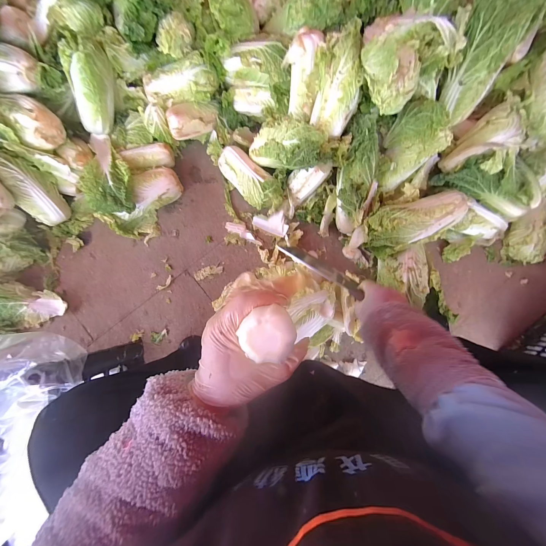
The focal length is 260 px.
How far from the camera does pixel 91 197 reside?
0.628 meters

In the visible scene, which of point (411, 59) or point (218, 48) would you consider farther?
point (218, 48)

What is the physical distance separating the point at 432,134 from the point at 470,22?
7.32 inches

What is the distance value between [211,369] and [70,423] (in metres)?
0.225

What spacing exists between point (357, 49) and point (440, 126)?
0.231 m

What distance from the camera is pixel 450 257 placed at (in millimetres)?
740

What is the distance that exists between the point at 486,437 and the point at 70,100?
99.4 centimetres

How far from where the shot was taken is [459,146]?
63.4cm

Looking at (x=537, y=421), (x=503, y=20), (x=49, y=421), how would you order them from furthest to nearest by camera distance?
(x=503, y=20)
(x=49, y=421)
(x=537, y=421)

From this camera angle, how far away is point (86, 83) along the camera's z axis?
576 millimetres

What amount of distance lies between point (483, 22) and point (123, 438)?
819mm

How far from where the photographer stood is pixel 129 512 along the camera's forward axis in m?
0.203

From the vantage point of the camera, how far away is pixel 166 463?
202 mm

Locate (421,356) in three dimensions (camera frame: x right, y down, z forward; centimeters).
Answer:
(19.0, 10.7, 33.6)

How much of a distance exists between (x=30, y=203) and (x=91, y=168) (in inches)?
6.70

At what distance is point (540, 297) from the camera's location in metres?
0.730

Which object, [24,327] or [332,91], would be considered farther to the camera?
[24,327]

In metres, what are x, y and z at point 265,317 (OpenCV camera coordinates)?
(-0.006, 0.034, 0.200)

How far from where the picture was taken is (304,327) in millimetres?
680

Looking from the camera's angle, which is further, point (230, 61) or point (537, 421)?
point (230, 61)

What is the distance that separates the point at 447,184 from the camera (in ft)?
2.271

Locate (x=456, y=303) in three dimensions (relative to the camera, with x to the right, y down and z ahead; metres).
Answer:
(0.517, 0.087, 0.738)

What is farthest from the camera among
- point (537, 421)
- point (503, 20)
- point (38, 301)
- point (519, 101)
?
point (38, 301)
